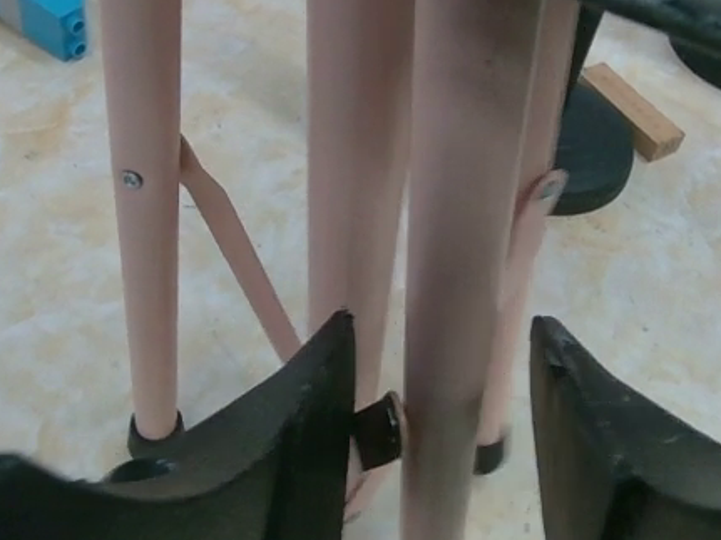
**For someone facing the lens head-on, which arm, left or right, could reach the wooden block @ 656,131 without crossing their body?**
Left.

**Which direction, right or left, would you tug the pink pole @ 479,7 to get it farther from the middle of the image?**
Right.

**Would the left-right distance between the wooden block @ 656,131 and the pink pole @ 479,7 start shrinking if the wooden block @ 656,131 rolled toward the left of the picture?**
Yes.

